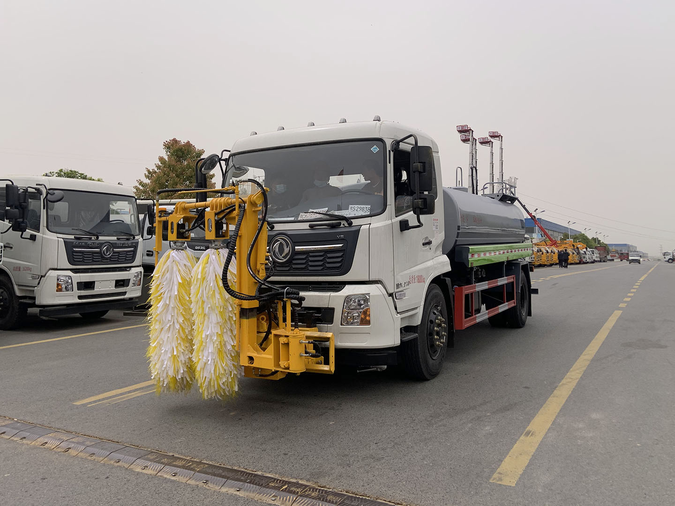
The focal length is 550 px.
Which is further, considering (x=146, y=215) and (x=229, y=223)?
(x=146, y=215)

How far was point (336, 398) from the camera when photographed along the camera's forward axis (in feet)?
17.2

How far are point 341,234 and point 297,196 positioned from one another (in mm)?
677

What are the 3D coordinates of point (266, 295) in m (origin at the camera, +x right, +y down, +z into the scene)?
(-0.57, 0.34, 4.39)

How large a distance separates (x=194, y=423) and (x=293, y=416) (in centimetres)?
82

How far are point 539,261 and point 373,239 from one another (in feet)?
143

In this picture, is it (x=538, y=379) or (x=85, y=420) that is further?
(x=538, y=379)

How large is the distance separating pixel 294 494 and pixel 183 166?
86.1ft

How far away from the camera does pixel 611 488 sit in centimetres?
328

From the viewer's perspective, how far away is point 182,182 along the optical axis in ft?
90.6

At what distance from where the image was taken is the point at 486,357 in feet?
23.3

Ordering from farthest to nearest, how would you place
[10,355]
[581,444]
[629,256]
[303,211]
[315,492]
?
[629,256]
[10,355]
[303,211]
[581,444]
[315,492]

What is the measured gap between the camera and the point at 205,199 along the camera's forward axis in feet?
17.0

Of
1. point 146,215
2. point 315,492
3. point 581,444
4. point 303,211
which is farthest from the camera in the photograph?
point 146,215

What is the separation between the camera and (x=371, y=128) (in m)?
5.16

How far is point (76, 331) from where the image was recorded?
969 cm

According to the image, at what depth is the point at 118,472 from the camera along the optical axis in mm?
3533

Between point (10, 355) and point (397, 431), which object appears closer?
point (397, 431)

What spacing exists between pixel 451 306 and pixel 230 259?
312 cm

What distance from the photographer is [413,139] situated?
561 centimetres

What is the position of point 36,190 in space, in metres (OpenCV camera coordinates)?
(-5.09, -1.05, 9.32)

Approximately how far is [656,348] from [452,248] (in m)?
3.43

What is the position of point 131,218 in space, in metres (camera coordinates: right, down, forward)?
(-4.06, -0.69, 10.89)
